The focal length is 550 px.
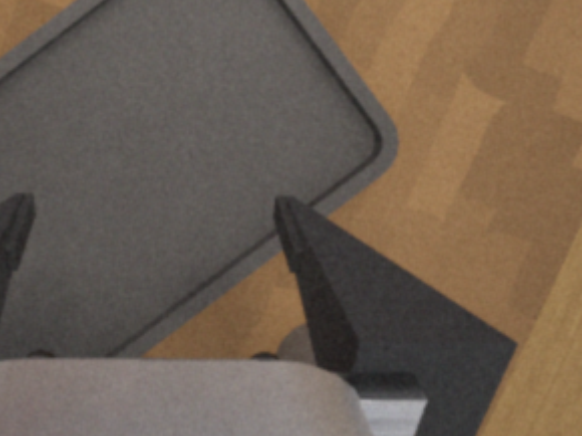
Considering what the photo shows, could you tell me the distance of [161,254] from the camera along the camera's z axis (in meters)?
0.27

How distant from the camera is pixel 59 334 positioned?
0.867 ft

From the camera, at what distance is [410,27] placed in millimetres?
282

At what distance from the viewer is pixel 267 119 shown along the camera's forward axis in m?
0.27

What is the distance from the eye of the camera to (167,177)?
0.26 m

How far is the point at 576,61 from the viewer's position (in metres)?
0.31

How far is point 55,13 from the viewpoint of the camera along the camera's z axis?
23.7 cm
